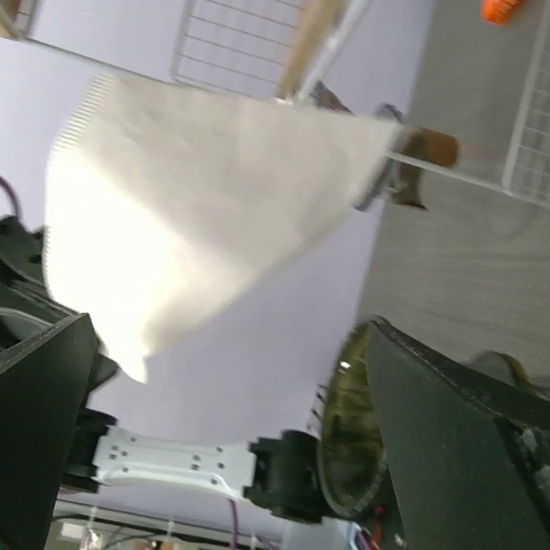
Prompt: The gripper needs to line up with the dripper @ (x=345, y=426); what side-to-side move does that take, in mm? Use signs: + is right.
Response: 70

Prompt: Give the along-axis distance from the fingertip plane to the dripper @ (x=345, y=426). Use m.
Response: 0.040

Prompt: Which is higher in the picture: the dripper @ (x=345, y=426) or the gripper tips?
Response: the gripper tips

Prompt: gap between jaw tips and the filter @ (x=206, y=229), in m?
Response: 0.032

